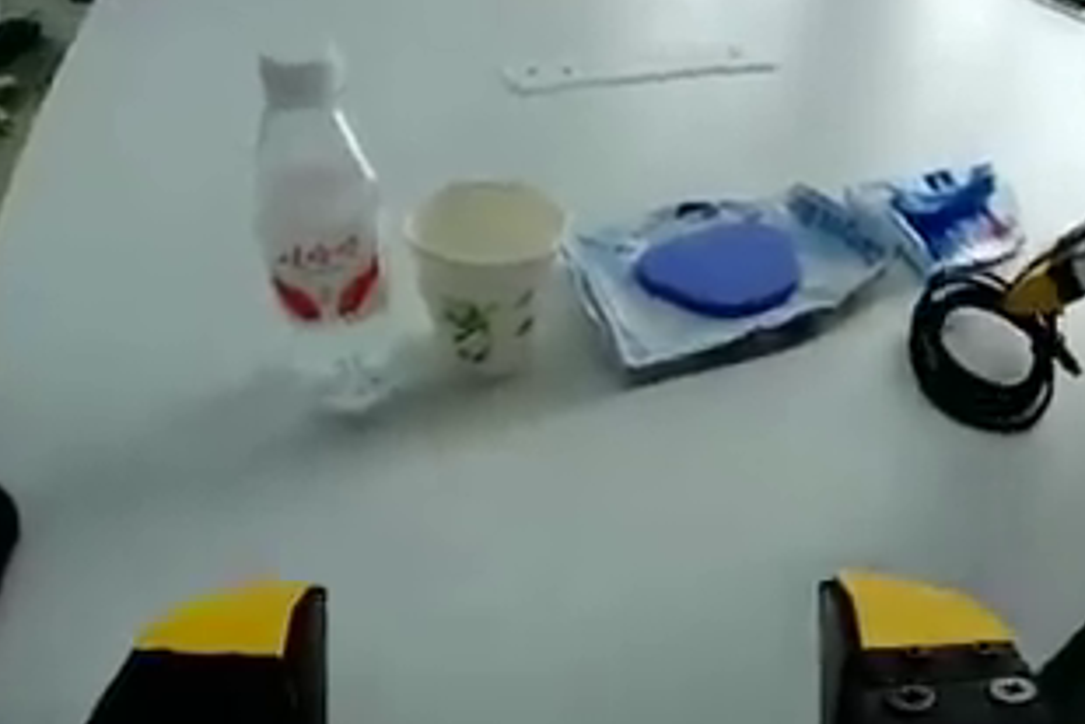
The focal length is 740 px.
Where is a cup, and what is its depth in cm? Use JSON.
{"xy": [488, 236], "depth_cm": 36.7}
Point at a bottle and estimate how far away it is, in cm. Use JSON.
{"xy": [316, 183], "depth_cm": 26.8}
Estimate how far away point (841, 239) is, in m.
0.463
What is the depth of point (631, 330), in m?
0.399
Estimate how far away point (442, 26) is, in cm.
74.3
